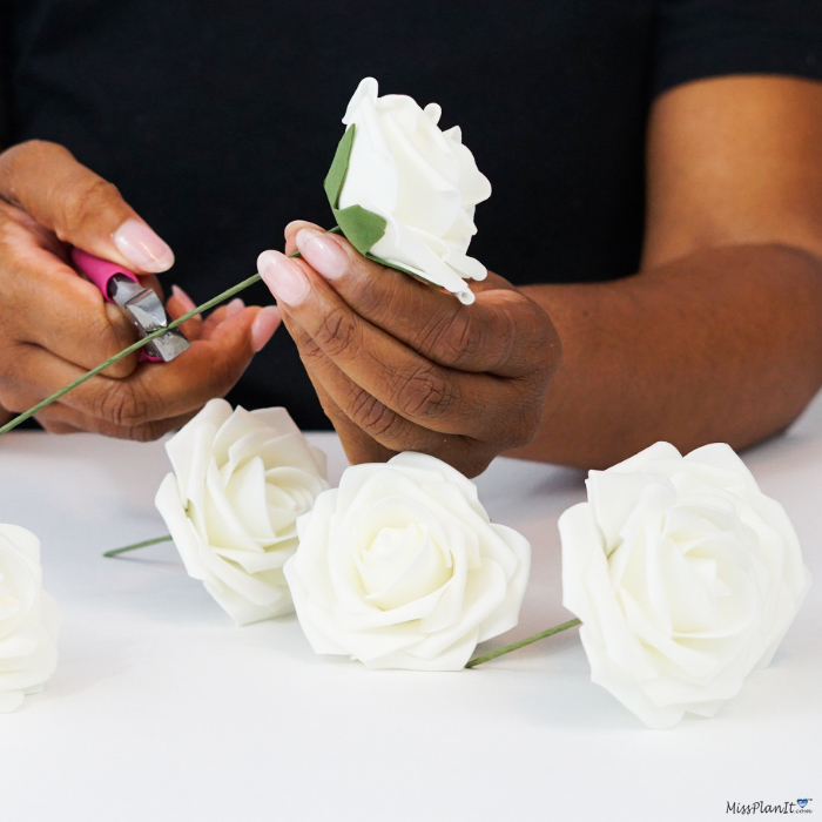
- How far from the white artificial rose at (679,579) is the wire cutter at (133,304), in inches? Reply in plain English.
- The straight-line distance between the wire cutter at (133,304) and the white artificial rose at (679,579) is 8.4 in.
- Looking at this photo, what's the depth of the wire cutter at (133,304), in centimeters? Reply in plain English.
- The range from the camera to the wire cutter at (133,304) is 49.6 cm.
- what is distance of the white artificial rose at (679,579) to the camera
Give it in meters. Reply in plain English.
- The z-distance from the camera to the white artificial rose at (679,579) is 0.378 m.
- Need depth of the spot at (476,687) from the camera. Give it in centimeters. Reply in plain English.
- Measured from the camera, the spot at (476,687) is 41.6 cm away.
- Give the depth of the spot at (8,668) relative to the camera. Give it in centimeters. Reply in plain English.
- The spot at (8,668) lies at roughly 40.1 cm from the camera.
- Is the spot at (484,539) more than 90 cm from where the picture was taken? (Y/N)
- N
